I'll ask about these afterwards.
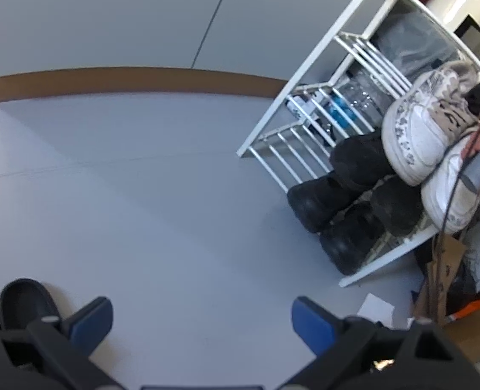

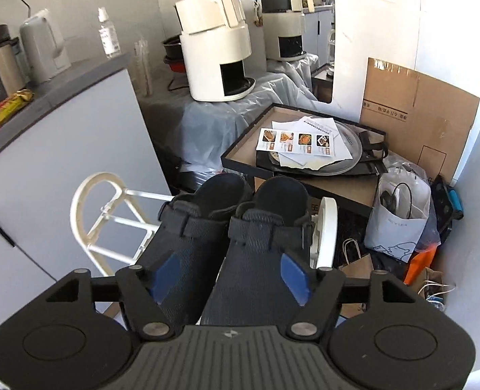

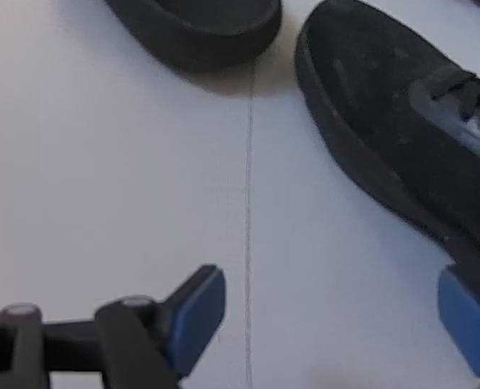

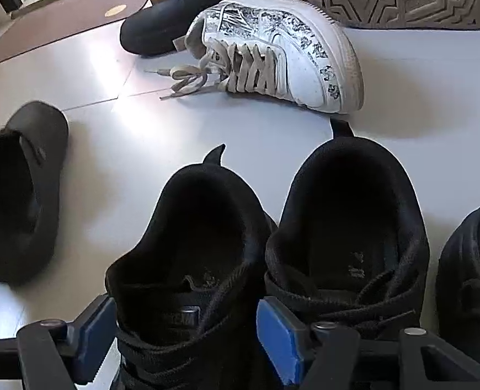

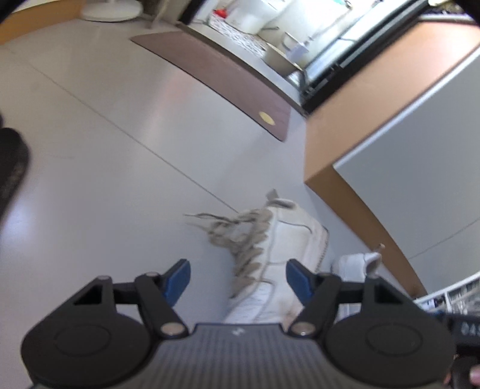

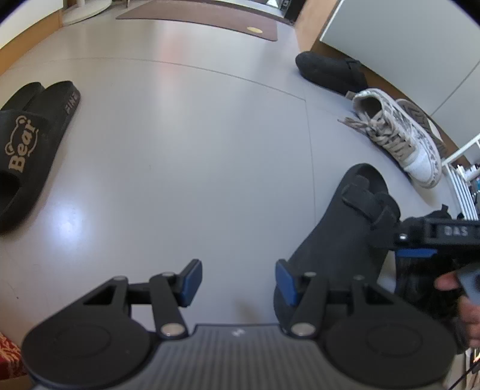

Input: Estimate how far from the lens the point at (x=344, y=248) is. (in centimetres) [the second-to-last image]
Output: 53.1
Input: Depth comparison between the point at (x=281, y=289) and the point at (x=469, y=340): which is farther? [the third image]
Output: point at (x=281, y=289)
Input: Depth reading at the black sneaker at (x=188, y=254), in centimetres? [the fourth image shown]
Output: 29.1
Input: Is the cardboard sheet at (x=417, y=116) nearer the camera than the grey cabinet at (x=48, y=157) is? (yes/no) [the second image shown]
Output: No
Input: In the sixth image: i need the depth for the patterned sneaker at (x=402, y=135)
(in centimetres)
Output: 36.7
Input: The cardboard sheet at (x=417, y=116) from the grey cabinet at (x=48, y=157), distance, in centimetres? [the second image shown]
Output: 109.5
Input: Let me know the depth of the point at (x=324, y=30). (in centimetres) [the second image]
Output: 156.2
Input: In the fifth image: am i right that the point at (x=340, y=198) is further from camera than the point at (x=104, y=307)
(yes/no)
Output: Yes
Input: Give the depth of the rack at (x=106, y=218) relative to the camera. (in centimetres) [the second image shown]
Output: 44.7
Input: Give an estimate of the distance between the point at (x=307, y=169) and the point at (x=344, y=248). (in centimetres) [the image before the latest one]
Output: 23.5
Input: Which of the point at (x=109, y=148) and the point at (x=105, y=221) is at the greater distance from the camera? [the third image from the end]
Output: point at (x=109, y=148)
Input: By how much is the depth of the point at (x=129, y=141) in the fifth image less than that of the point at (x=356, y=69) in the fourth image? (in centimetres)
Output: 6.7
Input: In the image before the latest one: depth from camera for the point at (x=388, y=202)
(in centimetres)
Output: 49.7
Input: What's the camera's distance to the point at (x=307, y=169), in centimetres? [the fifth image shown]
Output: 57.9
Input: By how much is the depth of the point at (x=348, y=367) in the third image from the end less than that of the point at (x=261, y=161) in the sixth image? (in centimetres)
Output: 23.4
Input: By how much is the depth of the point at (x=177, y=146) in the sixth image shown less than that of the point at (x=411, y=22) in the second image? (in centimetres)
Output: 23.2
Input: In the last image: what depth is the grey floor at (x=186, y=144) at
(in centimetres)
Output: 28.9
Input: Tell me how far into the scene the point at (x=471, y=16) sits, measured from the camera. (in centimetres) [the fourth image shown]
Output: 49.2
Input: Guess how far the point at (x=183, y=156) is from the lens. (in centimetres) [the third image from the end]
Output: 46.2
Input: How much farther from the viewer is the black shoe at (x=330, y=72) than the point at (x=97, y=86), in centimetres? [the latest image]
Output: 14.0
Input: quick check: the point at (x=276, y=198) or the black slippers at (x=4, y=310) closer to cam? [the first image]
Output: black slippers at (x=4, y=310)
